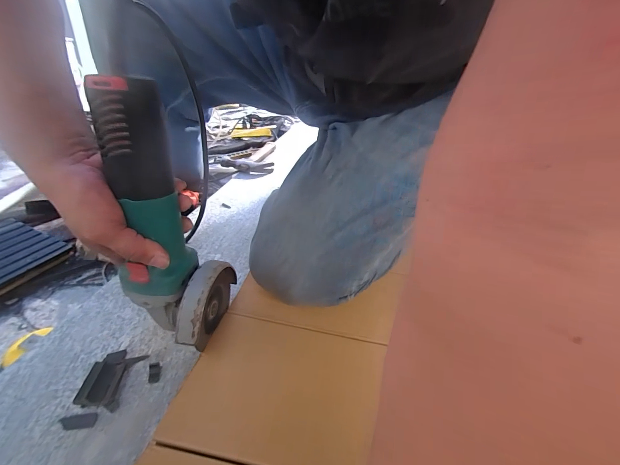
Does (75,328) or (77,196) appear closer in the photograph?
(77,196)

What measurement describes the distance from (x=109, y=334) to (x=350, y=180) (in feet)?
1.144

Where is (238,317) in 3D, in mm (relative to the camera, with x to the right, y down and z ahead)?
(-92, 111, 386)

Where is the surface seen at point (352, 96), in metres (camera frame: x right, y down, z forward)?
(0.050, -0.156, 0.329)

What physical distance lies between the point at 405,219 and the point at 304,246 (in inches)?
4.71

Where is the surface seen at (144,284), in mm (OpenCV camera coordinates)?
(-168, 52, 301)

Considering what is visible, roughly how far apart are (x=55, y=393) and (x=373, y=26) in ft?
1.450

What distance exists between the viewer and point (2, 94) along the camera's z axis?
0.248m

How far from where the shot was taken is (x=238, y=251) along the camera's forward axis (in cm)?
54.4

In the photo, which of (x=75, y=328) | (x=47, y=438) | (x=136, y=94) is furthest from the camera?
(x=75, y=328)

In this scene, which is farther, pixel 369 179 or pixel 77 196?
pixel 369 179

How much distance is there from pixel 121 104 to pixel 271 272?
211 mm

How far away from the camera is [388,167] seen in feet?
1.050

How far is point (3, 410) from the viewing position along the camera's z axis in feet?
0.944

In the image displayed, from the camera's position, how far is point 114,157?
0.253 meters

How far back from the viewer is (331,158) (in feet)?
1.133

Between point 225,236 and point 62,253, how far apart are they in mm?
296

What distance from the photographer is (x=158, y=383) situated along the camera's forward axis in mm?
322

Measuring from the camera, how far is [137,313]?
0.397 metres

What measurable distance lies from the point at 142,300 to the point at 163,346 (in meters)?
0.082

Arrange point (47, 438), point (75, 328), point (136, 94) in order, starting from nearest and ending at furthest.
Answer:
point (136, 94)
point (47, 438)
point (75, 328)

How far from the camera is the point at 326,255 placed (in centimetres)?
32.2
